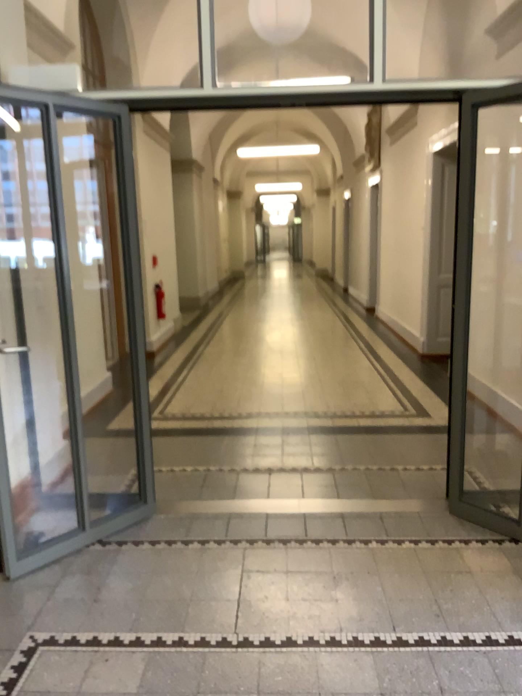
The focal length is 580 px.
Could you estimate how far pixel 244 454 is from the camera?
409 centimetres

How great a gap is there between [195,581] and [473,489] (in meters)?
1.73

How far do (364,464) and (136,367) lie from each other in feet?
5.58

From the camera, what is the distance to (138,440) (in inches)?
121

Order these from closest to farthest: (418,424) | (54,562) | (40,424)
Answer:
(54,562) < (40,424) < (418,424)

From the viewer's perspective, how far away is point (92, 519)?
2955 mm

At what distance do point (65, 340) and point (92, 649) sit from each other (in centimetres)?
153

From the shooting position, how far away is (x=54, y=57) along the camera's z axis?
4289 mm

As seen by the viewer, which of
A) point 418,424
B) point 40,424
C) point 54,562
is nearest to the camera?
point 54,562

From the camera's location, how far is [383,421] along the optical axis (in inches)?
183

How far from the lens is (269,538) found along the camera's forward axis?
2908 millimetres

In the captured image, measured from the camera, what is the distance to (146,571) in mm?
2656

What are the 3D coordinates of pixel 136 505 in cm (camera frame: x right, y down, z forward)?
(-67, 89, 315)

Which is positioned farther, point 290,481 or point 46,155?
point 290,481

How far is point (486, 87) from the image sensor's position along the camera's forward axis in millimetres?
2660

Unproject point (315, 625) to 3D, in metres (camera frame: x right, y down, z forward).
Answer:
(0.21, 1.10, 2.26)

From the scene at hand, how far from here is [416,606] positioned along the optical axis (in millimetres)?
2354

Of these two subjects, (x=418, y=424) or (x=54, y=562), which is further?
(x=418, y=424)

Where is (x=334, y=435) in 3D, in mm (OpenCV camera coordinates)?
(563, 715, 4410)

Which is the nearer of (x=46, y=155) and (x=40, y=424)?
(x=46, y=155)

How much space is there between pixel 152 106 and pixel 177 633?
238 cm

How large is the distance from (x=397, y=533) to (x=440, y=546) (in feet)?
0.73

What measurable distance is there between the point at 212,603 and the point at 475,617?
3.44 feet
